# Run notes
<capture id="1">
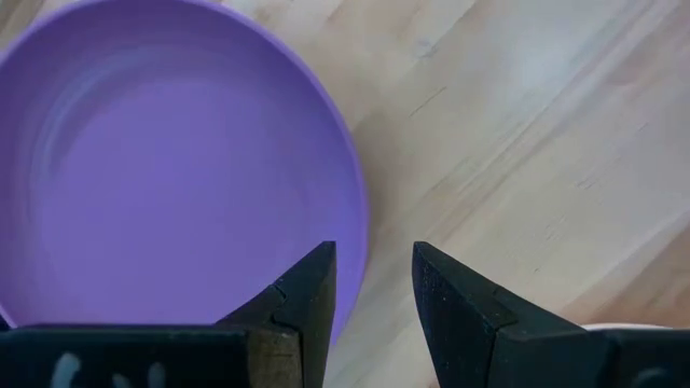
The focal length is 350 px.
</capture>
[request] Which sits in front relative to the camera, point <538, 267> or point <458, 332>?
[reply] point <458, 332>
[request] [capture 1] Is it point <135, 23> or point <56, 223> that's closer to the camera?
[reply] point <135, 23>
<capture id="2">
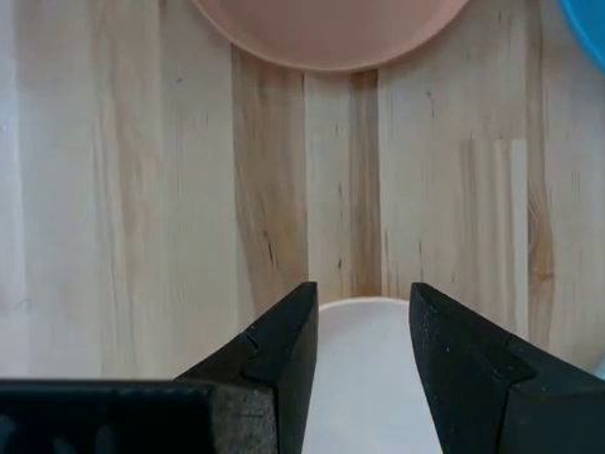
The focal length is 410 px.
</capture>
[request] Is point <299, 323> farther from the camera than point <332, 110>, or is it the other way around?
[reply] point <332, 110>
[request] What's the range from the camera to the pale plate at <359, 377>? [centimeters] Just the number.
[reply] 24.6
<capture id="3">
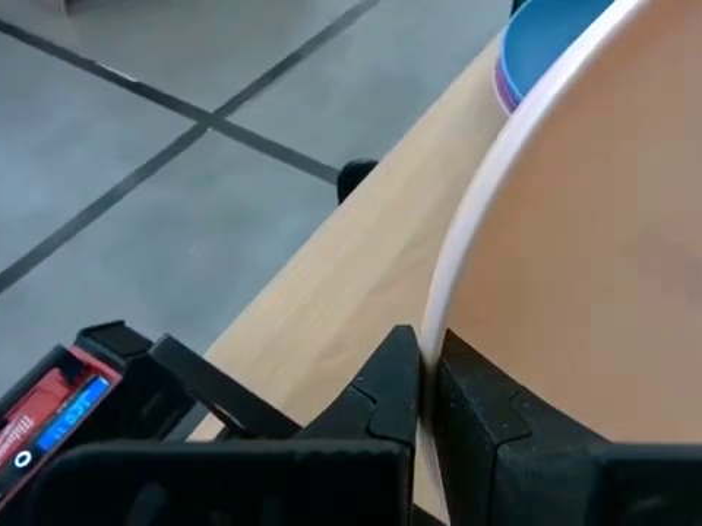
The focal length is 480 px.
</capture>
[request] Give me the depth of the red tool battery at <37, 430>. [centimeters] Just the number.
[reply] 83.1
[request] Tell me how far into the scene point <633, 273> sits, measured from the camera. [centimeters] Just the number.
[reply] 11.8
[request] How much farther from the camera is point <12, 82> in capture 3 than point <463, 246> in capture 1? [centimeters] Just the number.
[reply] 201.4
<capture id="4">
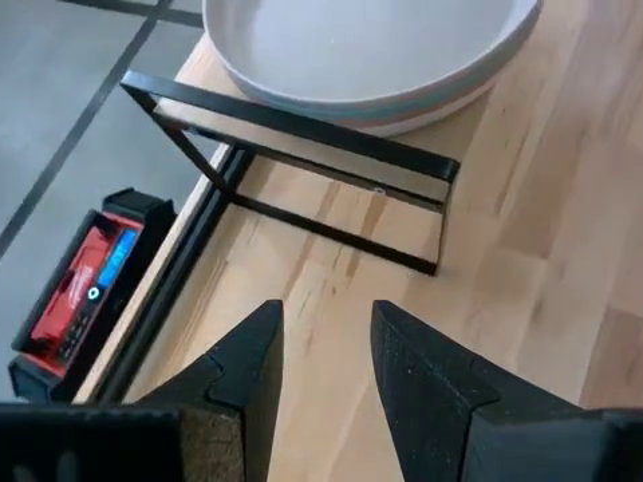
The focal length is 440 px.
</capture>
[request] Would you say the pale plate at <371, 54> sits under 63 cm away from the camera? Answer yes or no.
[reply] yes
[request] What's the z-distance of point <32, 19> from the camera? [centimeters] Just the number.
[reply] 201.0
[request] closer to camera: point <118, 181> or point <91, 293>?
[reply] point <91, 293>
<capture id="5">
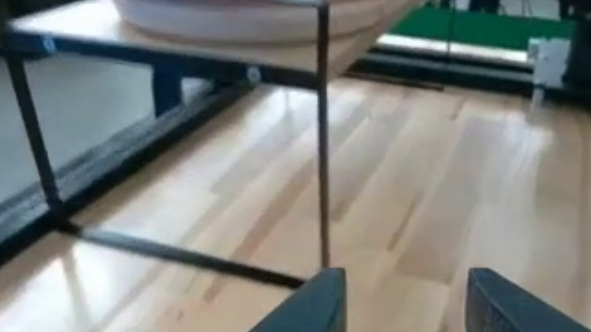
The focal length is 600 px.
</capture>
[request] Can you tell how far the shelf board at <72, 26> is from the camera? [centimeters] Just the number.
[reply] 36.4
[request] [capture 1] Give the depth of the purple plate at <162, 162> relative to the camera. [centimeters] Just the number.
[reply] 17.7
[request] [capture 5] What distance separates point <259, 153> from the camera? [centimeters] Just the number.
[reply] 54.8
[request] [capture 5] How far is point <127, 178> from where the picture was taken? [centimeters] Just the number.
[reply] 50.5
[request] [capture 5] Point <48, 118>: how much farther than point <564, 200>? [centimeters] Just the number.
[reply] 227.7
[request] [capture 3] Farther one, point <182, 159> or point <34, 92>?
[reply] point <34, 92>
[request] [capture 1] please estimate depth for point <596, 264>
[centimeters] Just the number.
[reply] 16.5
